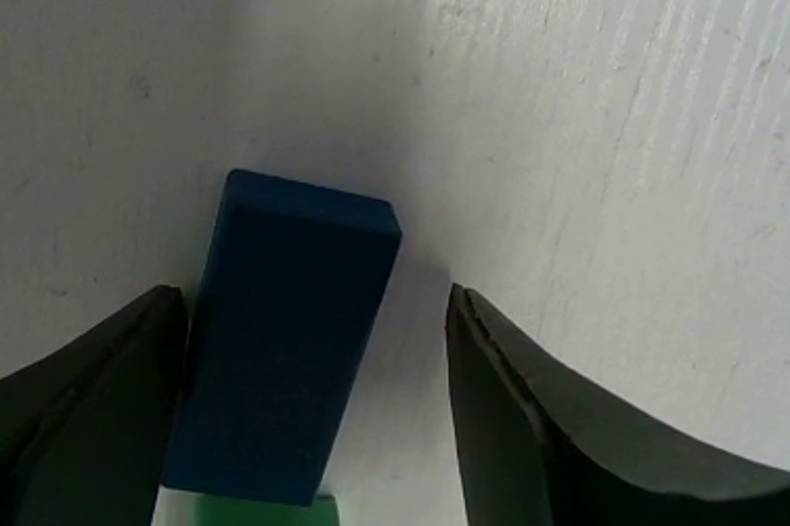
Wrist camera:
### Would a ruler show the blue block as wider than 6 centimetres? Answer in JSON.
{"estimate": false}

